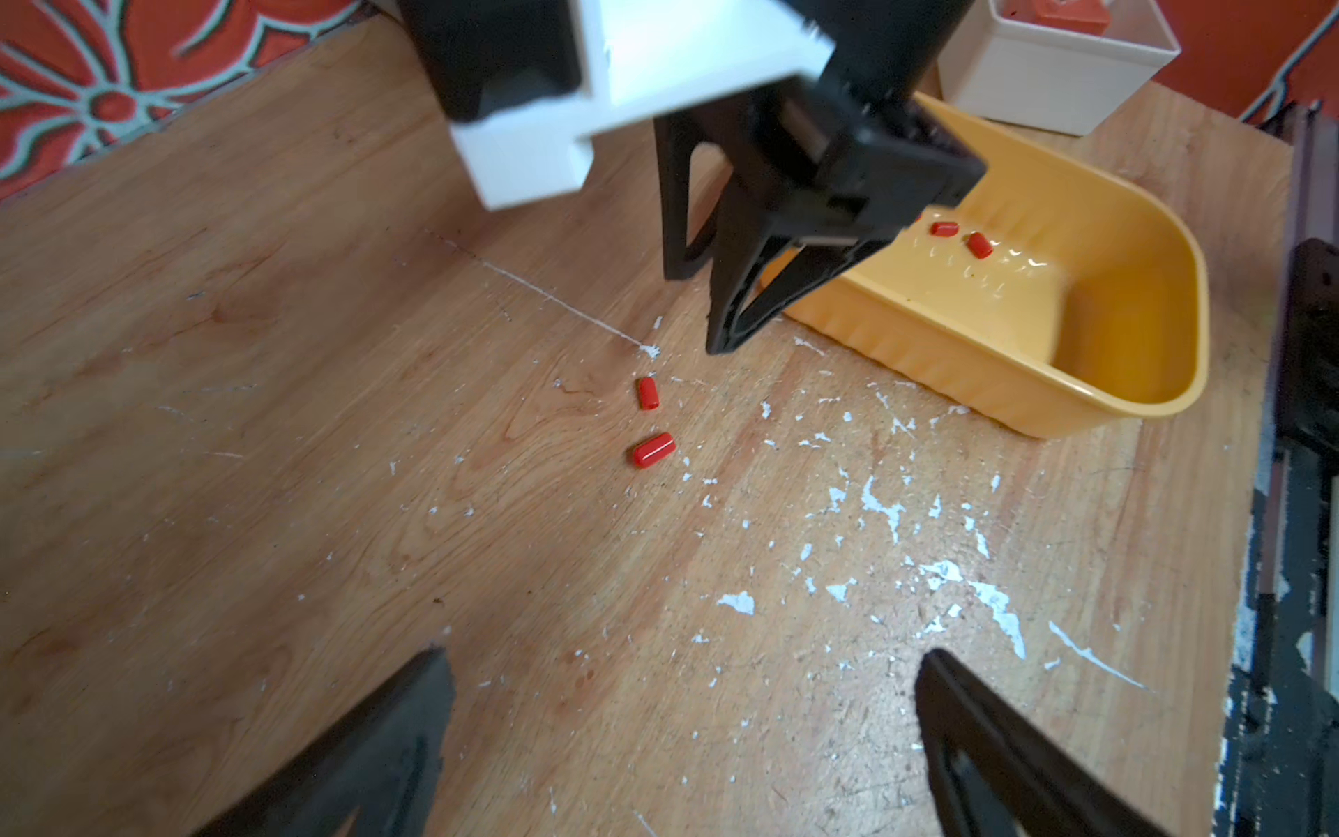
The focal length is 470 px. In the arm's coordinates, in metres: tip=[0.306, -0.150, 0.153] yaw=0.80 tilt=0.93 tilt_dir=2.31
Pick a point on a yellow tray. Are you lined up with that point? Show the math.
Yellow tray: at (1057, 333)
Where the gripper would land if lowered vertically: (652, 661)
Error right in the image ≈ 0.274 m
Error up in the image ≈ 0.184 m
Image right, in the arm's axes = (cos(yaw), sin(yaw)) = (cos(0.80), sin(0.80)) = (0.697, 0.717)
Image up, in the arm's axes = (-sin(yaw), cos(yaw)) = (-0.717, 0.697)
Move = error right × image right + error up × image up = 0.274 × (0.697, 0.717) + 0.184 × (-0.717, 0.697) = (0.059, 0.325) m
Target = tip + move = (0.306, -0.150) + (0.059, 0.325) = (0.365, 0.175) m
Distance to move = √(0.059² + 0.325²) = 0.330 m
Lined up (within 0.02 m)? 0.330 ≥ 0.02, so no
